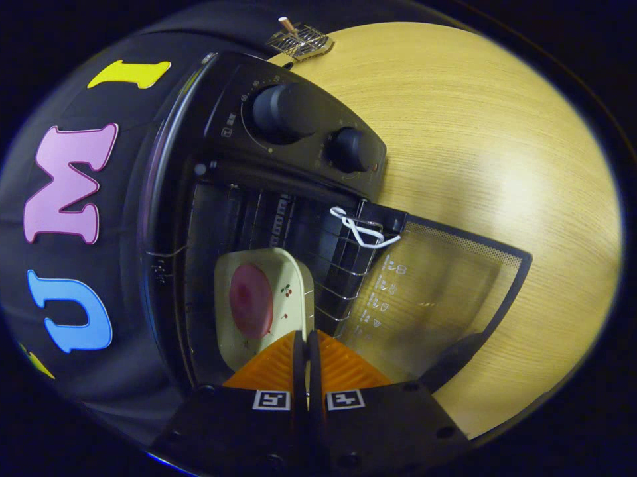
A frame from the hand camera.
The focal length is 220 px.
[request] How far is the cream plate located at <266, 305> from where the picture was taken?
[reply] That's 17.8 cm.
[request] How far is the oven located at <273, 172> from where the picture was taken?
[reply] That's 10.9 cm.
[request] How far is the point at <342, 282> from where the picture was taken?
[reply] That's 18.9 cm.
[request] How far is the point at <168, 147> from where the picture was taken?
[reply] That's 6.4 cm.
